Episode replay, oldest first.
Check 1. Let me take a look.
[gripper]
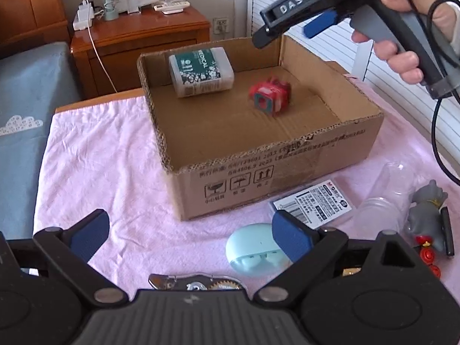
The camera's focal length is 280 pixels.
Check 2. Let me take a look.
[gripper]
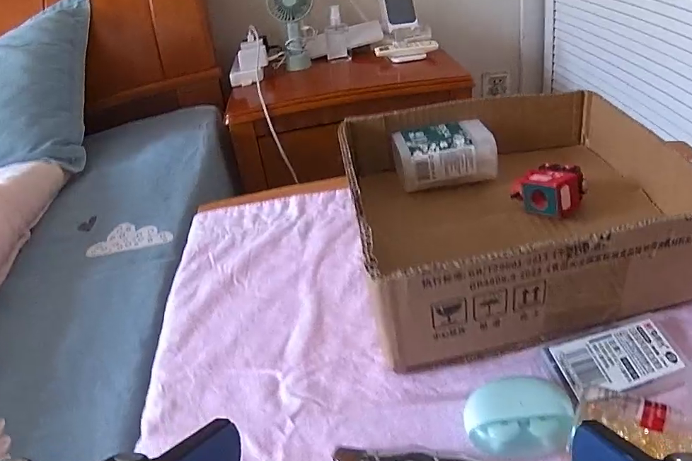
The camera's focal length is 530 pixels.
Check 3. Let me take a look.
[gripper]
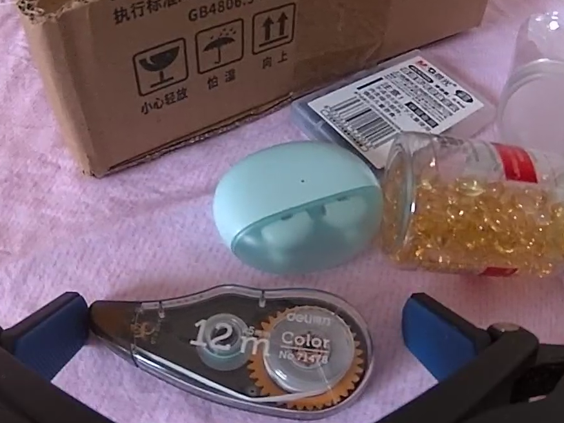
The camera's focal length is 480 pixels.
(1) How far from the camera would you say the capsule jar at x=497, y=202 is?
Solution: 0.132m
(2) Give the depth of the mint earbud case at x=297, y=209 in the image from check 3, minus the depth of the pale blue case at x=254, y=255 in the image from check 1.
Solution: -0.067m
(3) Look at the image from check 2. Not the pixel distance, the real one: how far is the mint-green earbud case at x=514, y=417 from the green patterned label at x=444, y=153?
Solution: 0.248m
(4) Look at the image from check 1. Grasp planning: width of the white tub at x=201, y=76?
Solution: 0.088m
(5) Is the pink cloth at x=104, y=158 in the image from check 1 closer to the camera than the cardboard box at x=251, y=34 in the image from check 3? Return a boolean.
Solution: false
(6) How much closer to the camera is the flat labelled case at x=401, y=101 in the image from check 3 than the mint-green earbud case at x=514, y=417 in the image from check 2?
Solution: 0.058m
